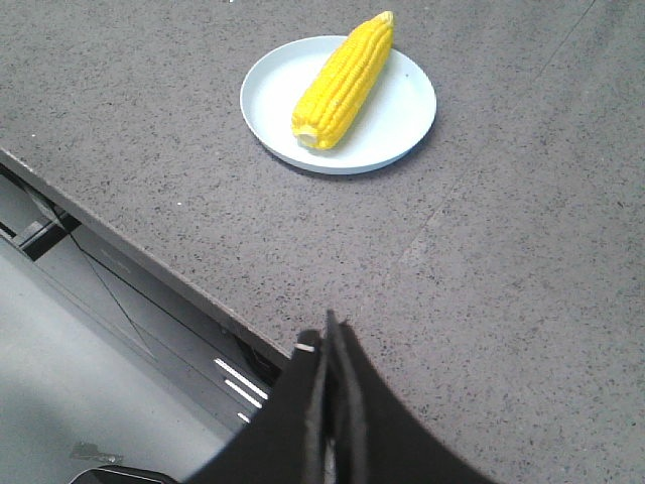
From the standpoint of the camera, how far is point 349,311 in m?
0.36

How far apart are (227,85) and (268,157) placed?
0.11m

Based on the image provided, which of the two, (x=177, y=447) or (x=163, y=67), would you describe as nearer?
(x=163, y=67)

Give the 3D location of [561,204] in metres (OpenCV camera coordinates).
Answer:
(0.208, -0.022, 0.428)

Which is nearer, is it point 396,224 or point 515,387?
point 515,387

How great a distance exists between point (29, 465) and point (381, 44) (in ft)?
3.44

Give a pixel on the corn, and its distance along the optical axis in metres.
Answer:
(343,80), 0.437 metres

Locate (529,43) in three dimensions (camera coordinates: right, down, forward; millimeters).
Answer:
(235, -208, 560)

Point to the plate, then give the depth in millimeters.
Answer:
[273,96], 490 millimeters

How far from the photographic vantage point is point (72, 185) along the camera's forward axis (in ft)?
1.40

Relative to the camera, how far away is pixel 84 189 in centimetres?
42.3

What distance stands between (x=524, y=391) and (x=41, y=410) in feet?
3.48

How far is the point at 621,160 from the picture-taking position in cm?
46.0

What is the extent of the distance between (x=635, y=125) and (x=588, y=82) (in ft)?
0.23

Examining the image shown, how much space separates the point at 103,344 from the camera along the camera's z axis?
1.14m

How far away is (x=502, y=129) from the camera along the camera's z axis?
47.9cm

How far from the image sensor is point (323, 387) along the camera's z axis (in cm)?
8.7

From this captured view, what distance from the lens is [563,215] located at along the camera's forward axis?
0.42m

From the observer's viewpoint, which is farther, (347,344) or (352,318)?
(352,318)
